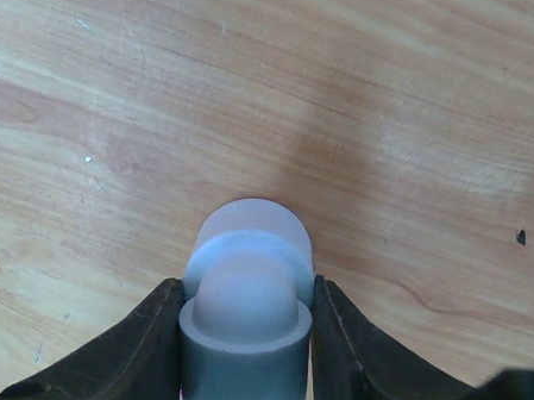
In the left-right direction, the white plastic elbow fitting at (x=246, y=374) is displaced from the claw by 0.6 centimetres right.
The z-distance from the camera to the white plastic elbow fitting at (x=246, y=374) is 11.8 centimetres.
